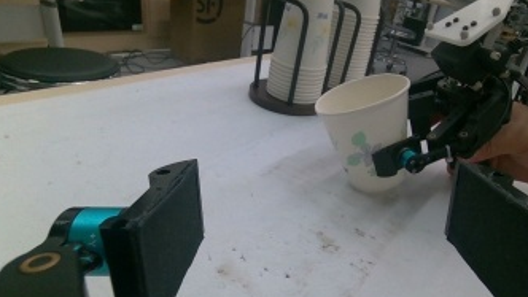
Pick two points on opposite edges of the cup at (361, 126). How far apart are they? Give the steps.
Physical size ≈ 10.2 cm
Edge pixels: (359, 189), (363, 78)
Size in pixels = √((363 − 359)² + (189 − 78)²) = 111 px
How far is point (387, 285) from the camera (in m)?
0.220
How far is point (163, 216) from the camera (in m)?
0.080
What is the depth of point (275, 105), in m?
0.424
